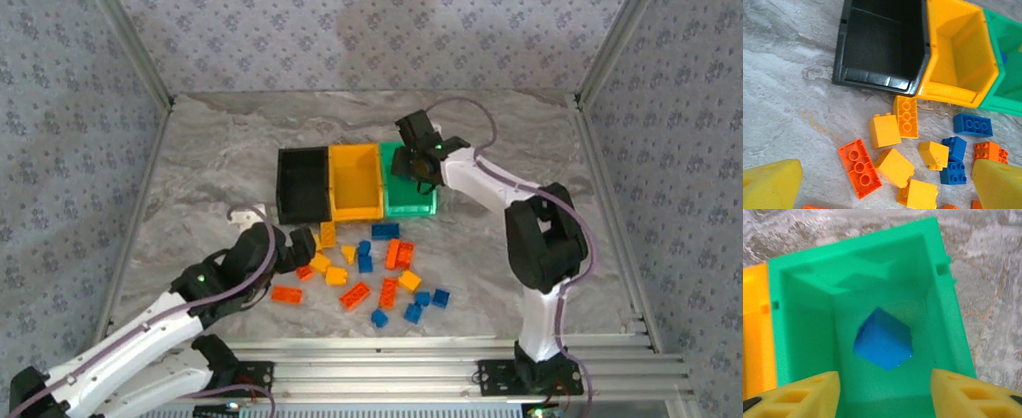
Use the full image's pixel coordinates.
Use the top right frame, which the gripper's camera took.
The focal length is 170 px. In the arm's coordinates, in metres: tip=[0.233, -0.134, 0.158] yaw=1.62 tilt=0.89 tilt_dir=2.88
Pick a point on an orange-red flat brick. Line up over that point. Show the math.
Orange-red flat brick: at (859, 167)
Going straight down, the gripper lands at: (849, 172)
Error right in the picture ≈ 0.013 m
Error up in the picture ≈ 0.005 m
Picture right, in the arm's axes = (cos(yaw), sin(yaw)) = (cos(1.62), sin(1.62)) = (-0.049, 0.999)
Picture up, in the arm's axes = (-sin(yaw), cos(yaw)) = (-0.999, -0.049)
Move = error right * picture right + error up * picture up = 0.013 * (-0.049, 0.999) + 0.005 * (-0.999, -0.049) = (-0.006, 0.013) m
Goal = tip + move = (0.233, -0.134) + (-0.006, 0.013) = (0.227, -0.121) m
Length of the move = sqrt((-0.006)^2 + 0.013^2) = 0.014 m
Lined up to begin with (within 0.02 m)? 0.014 < 0.02, so yes
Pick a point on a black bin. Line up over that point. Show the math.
Black bin: at (882, 48)
Going straight down, the gripper lands at: (849, 172)
Error right in the picture ≈ 0.044 m
Error up in the picture ≈ 0.202 m
Picture right, in the arm's axes = (cos(yaw), sin(yaw)) = (cos(1.62), sin(1.62)) = (-0.049, 0.999)
Picture up, in the arm's axes = (-sin(yaw), cos(yaw)) = (-0.999, -0.049)
Move = error right * picture right + error up * picture up = 0.044 * (-0.049, 0.999) + 0.202 * (-0.999, -0.049) = (-0.204, 0.034) m
Goal = tip + move = (0.233, -0.134) + (-0.204, 0.034) = (0.029, -0.100) m
Length of the move = sqrt((-0.204)^2 + 0.034^2) = 0.207 m
Lined up to begin with (within 0.02 m)? 0.207 >= 0.02, so no
